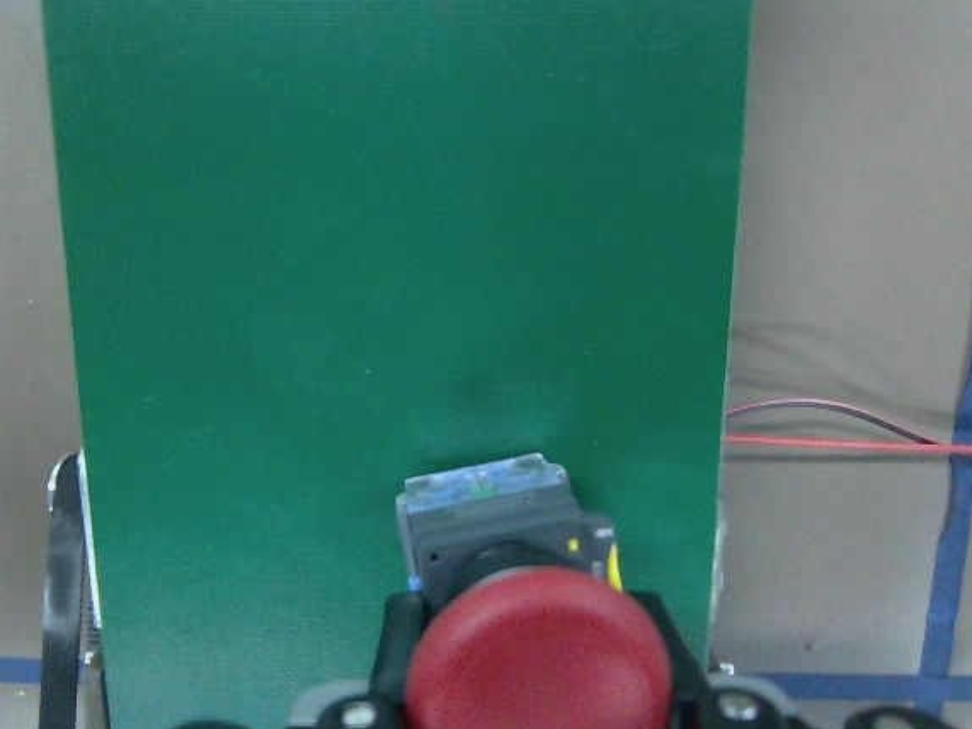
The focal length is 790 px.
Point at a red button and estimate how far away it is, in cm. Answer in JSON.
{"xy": [542, 668], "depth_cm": 11.8}
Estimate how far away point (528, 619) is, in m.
0.119
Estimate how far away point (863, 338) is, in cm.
24.6
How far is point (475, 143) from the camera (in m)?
0.168
